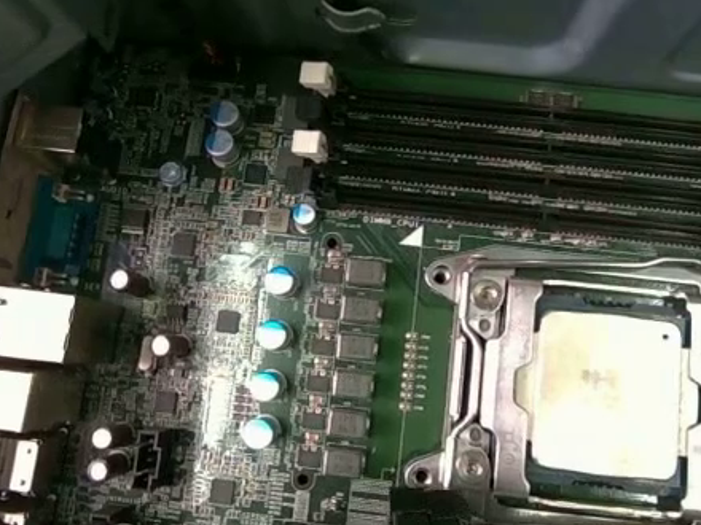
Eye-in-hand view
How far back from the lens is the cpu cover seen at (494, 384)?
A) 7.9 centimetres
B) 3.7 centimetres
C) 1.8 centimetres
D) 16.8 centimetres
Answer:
D) 16.8 centimetres
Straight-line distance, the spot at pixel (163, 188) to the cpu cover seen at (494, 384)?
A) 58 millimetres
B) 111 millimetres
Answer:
B) 111 millimetres
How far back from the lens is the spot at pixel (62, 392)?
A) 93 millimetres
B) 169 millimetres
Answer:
B) 169 millimetres
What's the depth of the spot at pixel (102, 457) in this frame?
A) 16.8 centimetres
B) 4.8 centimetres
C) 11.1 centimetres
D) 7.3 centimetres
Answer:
A) 16.8 centimetres
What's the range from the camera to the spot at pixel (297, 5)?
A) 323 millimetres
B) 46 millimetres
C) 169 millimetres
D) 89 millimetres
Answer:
C) 169 millimetres
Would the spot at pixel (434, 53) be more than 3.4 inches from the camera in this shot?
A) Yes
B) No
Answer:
A) Yes
